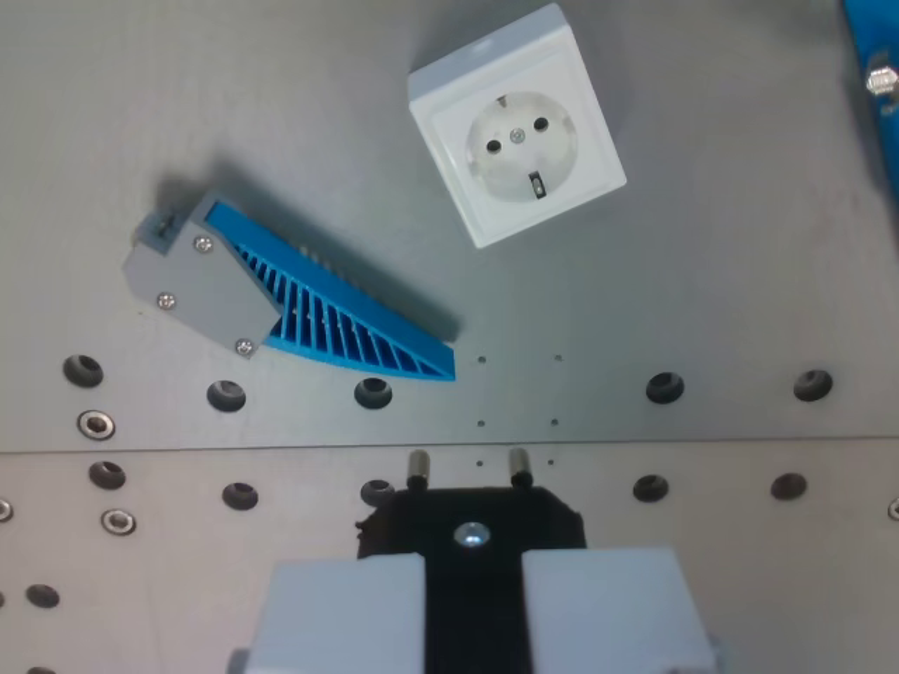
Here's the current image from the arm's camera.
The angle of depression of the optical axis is 62°.
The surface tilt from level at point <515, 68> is 23°.
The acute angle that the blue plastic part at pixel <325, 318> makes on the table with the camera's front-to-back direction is 51°.
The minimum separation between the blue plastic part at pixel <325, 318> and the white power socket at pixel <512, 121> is 2.3 in.
